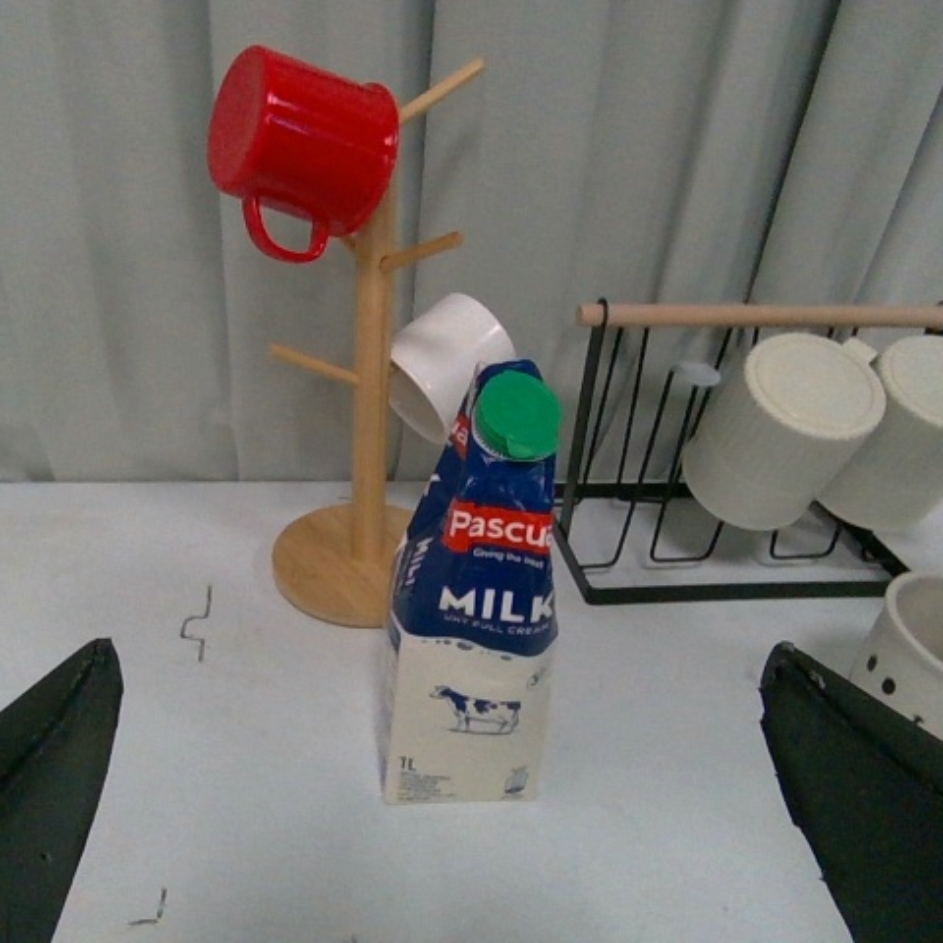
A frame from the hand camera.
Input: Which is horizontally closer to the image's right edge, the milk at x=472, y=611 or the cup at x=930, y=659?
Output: the cup
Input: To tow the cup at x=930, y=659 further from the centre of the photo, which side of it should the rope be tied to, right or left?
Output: right
